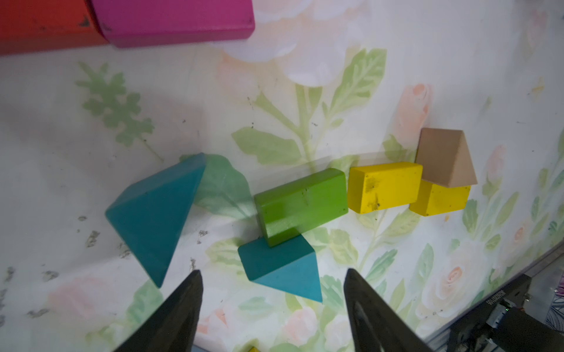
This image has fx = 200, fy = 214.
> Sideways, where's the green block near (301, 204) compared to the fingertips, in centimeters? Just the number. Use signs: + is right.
1.6
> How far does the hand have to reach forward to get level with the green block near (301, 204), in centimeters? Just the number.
3.8
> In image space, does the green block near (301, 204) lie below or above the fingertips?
above
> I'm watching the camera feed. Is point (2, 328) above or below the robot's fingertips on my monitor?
below
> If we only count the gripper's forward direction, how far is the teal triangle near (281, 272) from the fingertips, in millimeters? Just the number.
12
